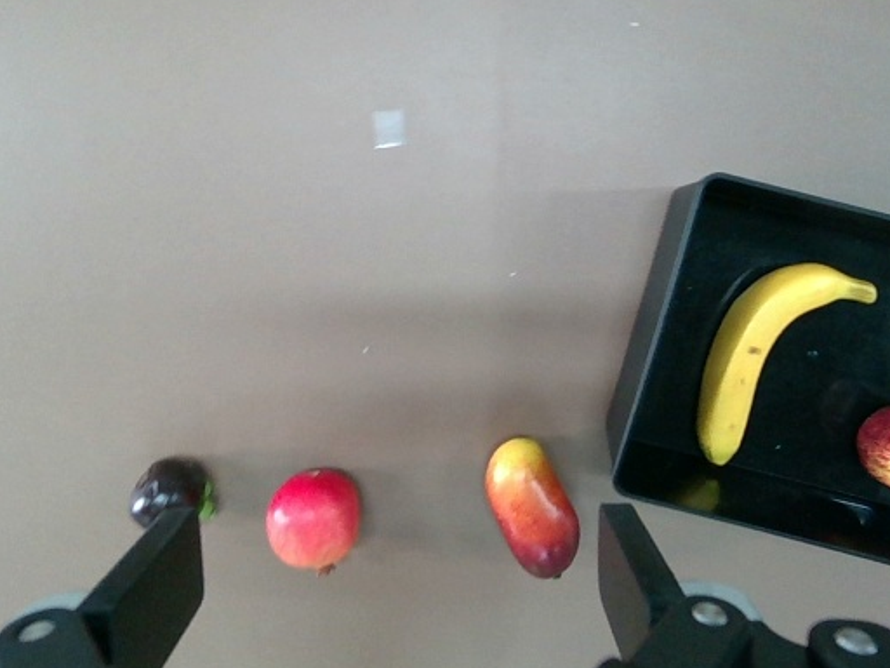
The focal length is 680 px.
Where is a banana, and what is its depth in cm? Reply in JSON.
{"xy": [795, 289], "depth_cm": 51.4}
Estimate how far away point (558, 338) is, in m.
0.576
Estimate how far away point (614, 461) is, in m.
0.492
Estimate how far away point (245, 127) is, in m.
0.567
